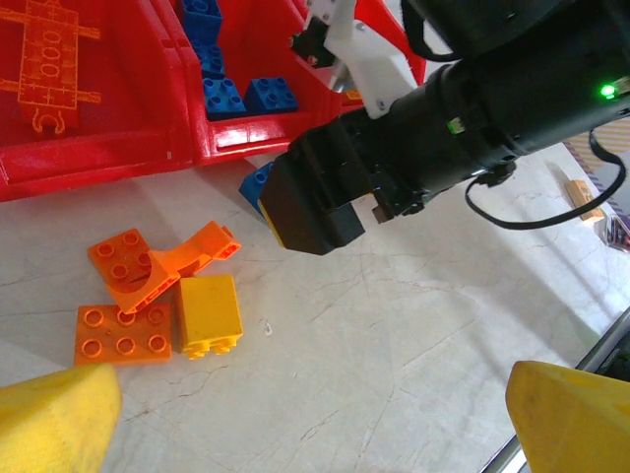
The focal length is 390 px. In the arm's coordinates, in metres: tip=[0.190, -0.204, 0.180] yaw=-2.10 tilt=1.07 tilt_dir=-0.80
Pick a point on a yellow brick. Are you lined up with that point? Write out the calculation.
Yellow brick: pixel (209, 313)
Spot straight below the gripper: (186, 438)
Gap right in the picture: about -0.003 m
Gap up in the picture: about 0.062 m
Picture right, in the arm's axes = (cos(yaw), sin(yaw)) = (cos(-2.10), sin(-2.10)) = (-0.505, -0.863)
Picture up, in the arm's axes = (-sin(yaw), cos(yaw)) = (0.863, -0.505)
Move = gap right * picture right + gap up * picture up = -0.003 * (-0.505, -0.863) + 0.062 * (0.863, -0.505) = (0.055, -0.029) m
Target = tip + move = (0.190, -0.204) + (0.055, -0.029) = (0.245, -0.233) m
Distance to move = sqrt(0.055^2 + (-0.029)^2) = 0.062 m
Lined up (within 0.02 m)? 0.062 >= 0.02, so no
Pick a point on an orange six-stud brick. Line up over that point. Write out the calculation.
Orange six-stud brick: pixel (123, 330)
Spot straight below the gripper: (186, 438)
Gap right in the picture: about -0.045 m
Gap up in the picture: about 0.050 m
Picture right, in the arm's axes = (cos(yaw), sin(yaw)) = (cos(-2.10), sin(-2.10)) = (-0.505, -0.863)
Picture up, in the arm's axes = (-sin(yaw), cos(yaw)) = (0.863, -0.505)
Move = gap right * picture right + gap up * picture up = -0.045 * (-0.505, -0.863) + 0.050 * (0.863, -0.505) = (0.066, 0.014) m
Target = tip + move = (0.190, -0.204) + (0.066, 0.014) = (0.256, -0.190) m
Distance to move = sqrt(0.066^2 + 0.014^2) = 0.067 m
Lined up to begin with (within 0.02 m)? 0.067 >= 0.02, so no
